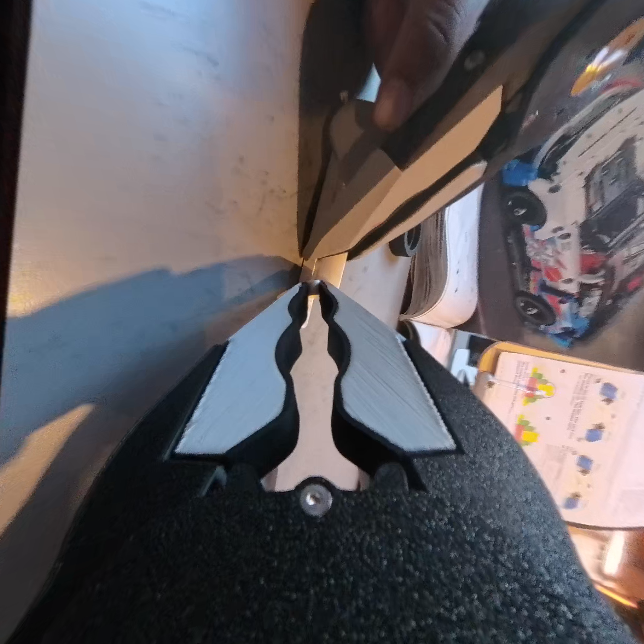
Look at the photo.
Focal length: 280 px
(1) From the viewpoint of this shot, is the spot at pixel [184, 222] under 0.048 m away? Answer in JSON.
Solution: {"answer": false}
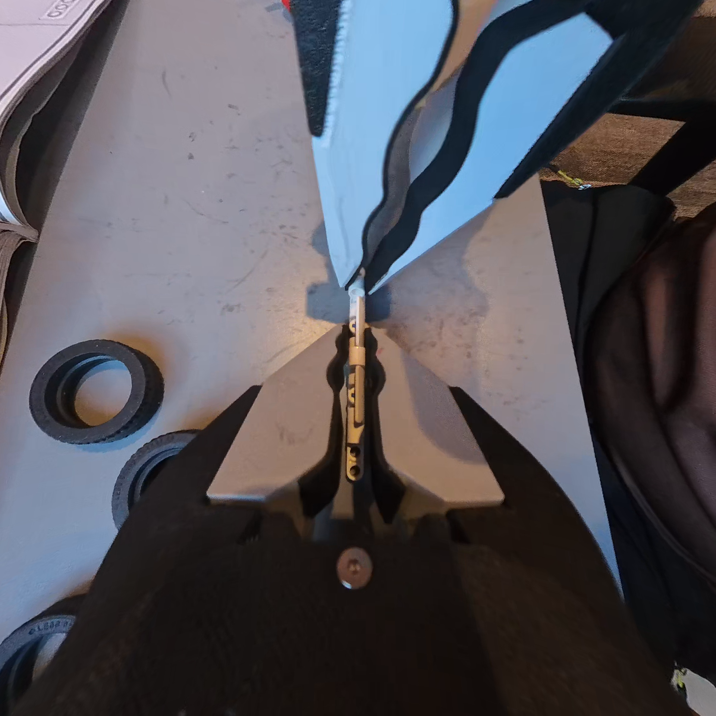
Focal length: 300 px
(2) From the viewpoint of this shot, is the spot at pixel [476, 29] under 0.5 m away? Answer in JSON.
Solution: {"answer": true}
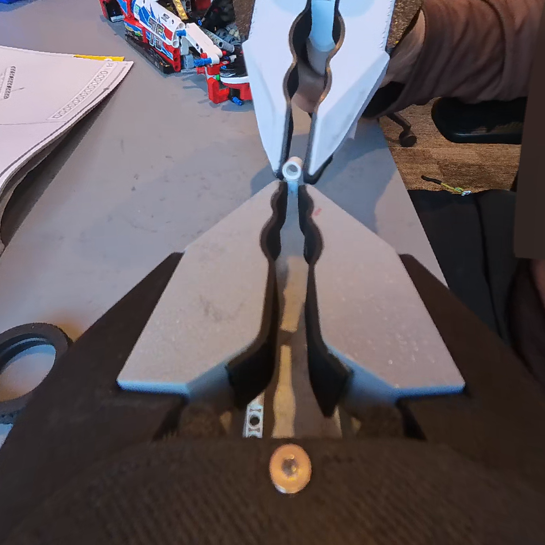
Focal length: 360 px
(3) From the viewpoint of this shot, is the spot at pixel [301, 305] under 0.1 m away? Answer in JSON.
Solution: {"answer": false}
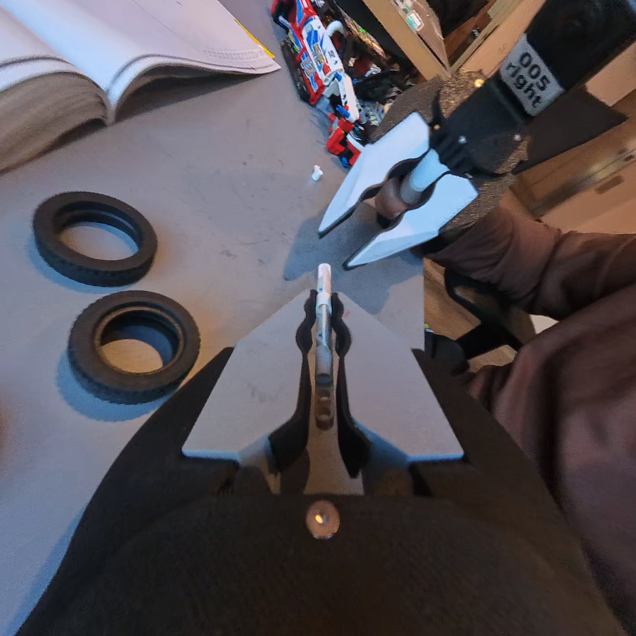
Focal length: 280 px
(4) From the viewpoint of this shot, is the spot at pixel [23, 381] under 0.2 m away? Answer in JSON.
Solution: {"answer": true}
